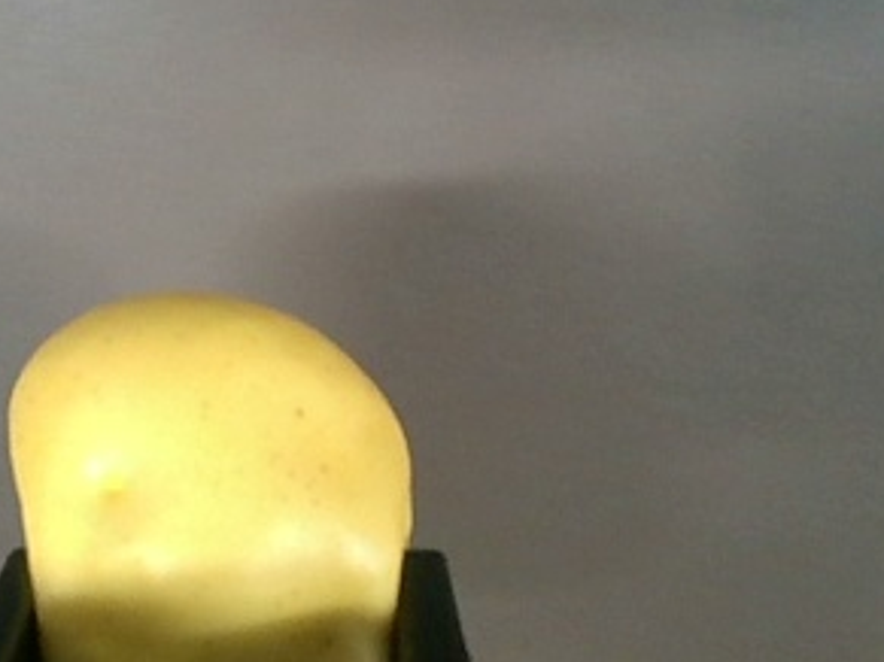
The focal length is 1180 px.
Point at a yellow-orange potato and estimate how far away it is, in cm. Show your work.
Pixel: (205, 496)
Endpoints: (37, 614), (396, 614)
Span in pixels = 396 − 37 = 359 px
Actual span ≈ 4.4 cm
Depth = focal length × actual span ÷ span in pixels = 1180 × 4.4 ÷ 359 = 14.5 cm
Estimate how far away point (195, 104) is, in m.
0.236
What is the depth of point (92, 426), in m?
0.144
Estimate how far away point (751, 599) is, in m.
0.264
